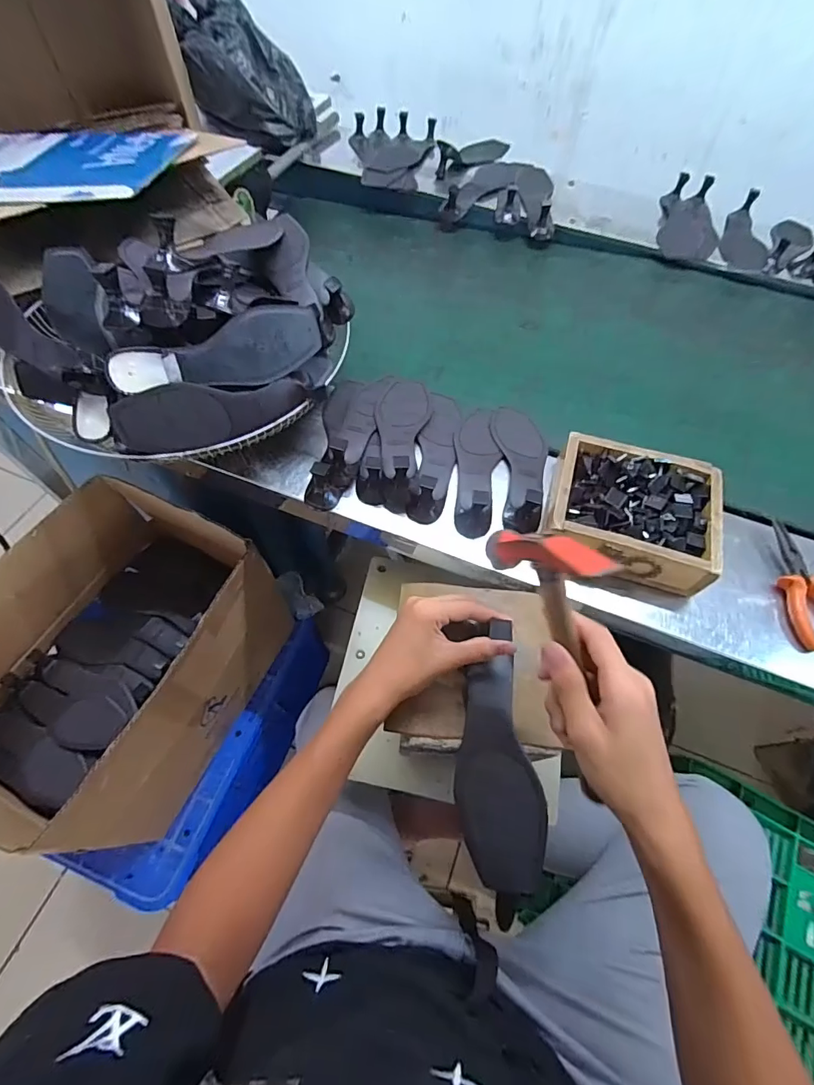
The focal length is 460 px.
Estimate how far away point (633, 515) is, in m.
0.518
